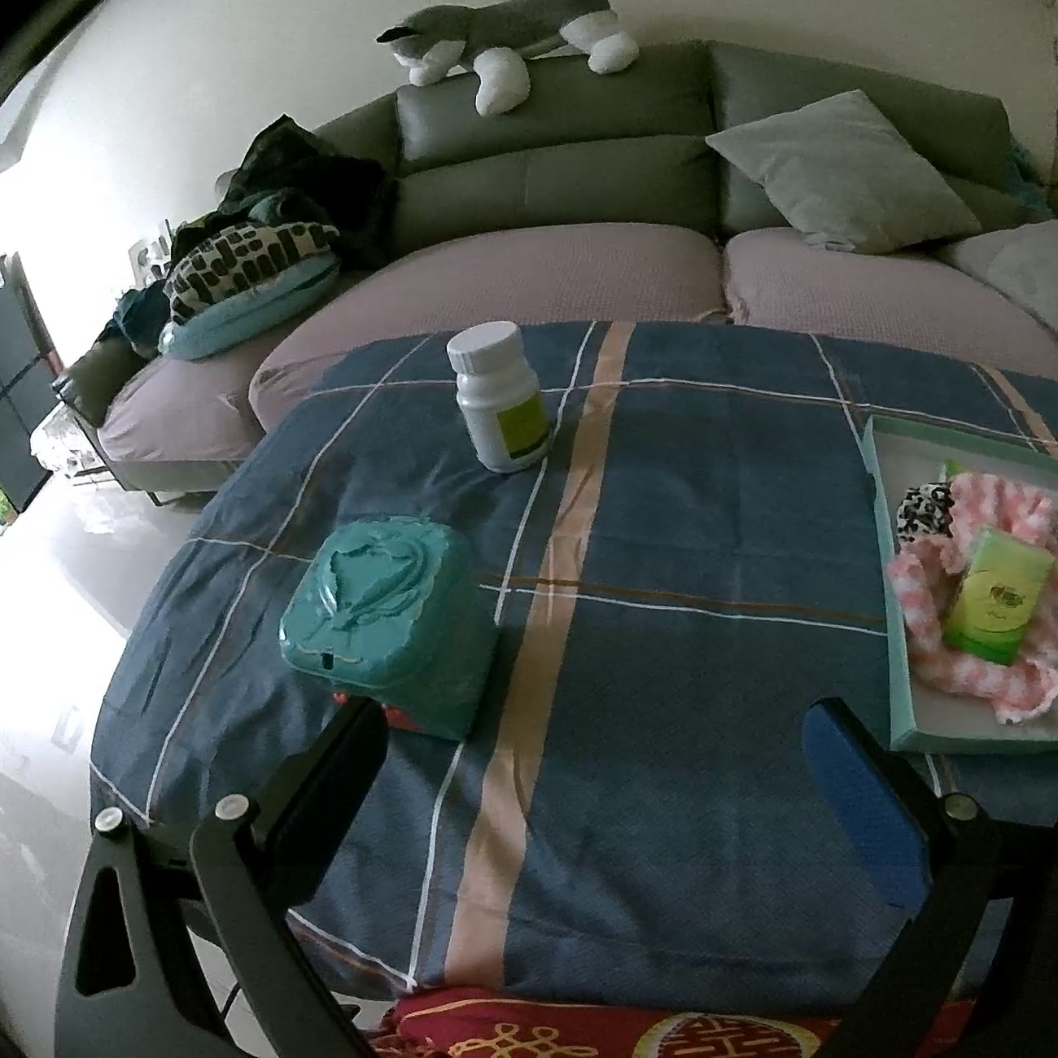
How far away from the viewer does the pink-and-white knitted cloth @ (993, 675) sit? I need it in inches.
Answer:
7.5
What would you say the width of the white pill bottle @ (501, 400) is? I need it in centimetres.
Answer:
5.7
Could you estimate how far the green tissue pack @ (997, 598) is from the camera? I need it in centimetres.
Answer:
18.8
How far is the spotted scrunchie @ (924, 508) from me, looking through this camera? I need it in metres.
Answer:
0.230
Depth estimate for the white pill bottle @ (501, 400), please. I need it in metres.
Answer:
0.316
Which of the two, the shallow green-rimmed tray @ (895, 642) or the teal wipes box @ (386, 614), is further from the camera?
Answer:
shallow green-rimmed tray
